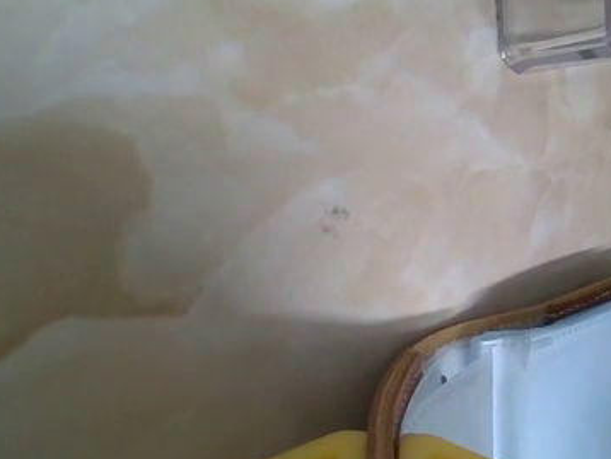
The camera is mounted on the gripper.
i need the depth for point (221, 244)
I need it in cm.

9.6

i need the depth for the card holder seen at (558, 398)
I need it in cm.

14.9

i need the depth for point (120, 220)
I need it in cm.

8.6

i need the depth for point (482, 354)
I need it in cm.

13.1

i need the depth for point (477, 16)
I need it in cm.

12.8

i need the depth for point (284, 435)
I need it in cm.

10.6

